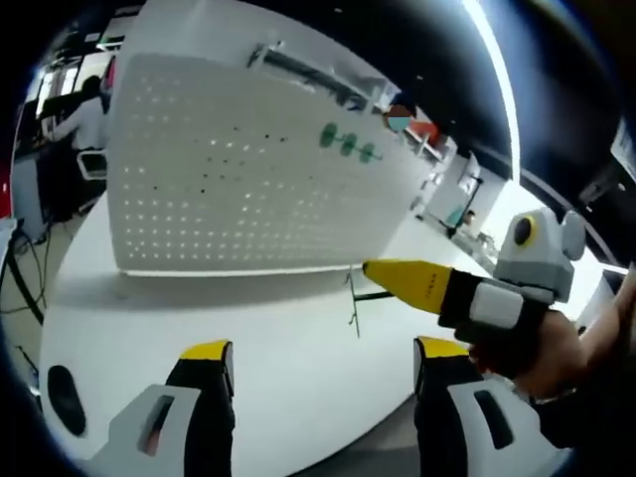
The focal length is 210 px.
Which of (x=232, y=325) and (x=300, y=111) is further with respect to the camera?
(x=232, y=325)

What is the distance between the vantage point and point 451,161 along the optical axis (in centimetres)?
437.1

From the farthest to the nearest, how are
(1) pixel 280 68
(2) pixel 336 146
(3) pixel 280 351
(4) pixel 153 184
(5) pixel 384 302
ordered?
(1) pixel 280 68, (5) pixel 384 302, (2) pixel 336 146, (3) pixel 280 351, (4) pixel 153 184

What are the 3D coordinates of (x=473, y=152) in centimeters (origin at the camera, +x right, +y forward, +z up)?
(377.3, 386.8, 224.0)

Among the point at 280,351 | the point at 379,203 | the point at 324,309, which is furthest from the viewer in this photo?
the point at 379,203

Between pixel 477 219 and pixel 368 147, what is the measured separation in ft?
17.666

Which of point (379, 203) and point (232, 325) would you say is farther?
point (379, 203)

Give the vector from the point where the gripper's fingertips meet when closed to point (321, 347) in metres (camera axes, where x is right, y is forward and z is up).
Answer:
(0.004, 0.230, -0.140)

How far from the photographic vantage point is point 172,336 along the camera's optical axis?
9.63 inches

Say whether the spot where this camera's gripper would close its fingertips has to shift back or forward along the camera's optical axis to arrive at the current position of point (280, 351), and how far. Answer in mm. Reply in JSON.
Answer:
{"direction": "forward", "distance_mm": 193}

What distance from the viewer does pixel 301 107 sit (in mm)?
278

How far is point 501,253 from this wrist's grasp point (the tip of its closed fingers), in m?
0.170

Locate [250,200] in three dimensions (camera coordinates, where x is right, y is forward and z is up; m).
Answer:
(-0.118, 0.338, 0.072)

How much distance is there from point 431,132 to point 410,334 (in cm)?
472.5

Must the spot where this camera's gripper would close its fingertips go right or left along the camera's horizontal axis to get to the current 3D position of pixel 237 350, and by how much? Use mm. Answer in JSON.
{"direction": "left", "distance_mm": 129}

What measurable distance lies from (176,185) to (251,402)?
0.331 metres

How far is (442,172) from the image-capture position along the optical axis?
430.4 cm

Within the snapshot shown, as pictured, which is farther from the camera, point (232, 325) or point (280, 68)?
point (280, 68)

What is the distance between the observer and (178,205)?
0.272 m

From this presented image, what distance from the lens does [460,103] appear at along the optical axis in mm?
2337

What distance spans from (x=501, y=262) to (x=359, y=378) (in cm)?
30.5

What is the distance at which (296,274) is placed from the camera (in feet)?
1.661

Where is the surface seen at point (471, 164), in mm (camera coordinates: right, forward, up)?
(1533, 1643, 801)

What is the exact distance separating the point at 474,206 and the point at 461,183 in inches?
137.34

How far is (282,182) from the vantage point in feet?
1.142

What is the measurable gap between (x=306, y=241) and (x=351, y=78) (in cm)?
318.5

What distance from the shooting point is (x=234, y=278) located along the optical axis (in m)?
0.409
